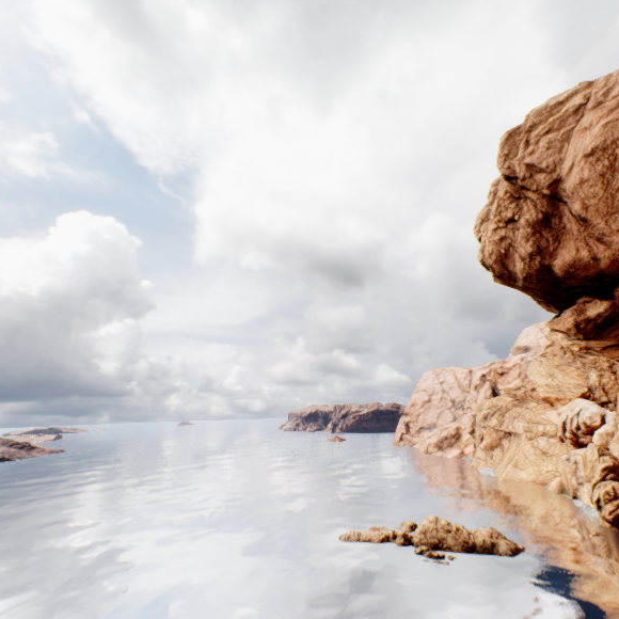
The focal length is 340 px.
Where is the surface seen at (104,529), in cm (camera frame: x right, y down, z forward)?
(-2486, 2689, 4126)

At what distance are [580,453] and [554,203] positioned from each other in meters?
45.9

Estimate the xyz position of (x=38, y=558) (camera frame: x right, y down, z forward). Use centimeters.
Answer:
(-2654, 2462, 3350)

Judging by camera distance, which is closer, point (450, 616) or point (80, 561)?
point (450, 616)

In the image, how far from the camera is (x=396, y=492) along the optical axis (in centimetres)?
5407

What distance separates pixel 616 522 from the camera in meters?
34.8

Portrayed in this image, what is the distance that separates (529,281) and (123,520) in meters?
54.0

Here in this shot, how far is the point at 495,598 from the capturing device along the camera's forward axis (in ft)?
77.6

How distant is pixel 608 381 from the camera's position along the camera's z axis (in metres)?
54.2

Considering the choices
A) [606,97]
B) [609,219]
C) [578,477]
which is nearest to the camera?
[609,219]

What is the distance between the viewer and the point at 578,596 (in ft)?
77.1

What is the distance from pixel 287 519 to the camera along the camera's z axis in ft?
140

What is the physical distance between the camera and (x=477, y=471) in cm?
6919

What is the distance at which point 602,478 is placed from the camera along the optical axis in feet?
123

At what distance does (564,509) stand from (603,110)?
47.5 m

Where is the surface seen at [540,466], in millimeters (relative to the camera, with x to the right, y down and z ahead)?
(40935, 27973, 58321)

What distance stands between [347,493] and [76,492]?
160ft

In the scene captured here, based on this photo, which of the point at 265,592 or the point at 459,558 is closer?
the point at 265,592

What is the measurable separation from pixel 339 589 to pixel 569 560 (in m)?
20.9

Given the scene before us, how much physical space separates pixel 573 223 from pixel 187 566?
40.3 meters

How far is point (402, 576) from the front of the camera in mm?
27210

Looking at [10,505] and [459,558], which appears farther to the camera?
[10,505]

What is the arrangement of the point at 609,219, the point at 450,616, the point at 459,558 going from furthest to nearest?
the point at 459,558 → the point at 450,616 → the point at 609,219
